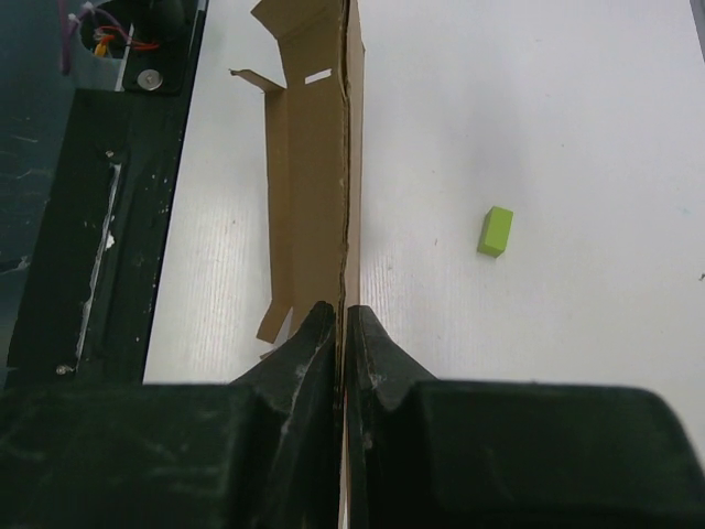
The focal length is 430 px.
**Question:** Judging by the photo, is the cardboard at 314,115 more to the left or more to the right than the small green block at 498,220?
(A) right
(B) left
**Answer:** (B)

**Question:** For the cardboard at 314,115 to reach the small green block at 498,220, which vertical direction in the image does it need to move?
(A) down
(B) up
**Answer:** (A)

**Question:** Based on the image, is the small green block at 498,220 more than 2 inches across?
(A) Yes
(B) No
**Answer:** (B)

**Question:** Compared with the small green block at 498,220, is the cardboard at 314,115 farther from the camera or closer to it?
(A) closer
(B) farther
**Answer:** (A)

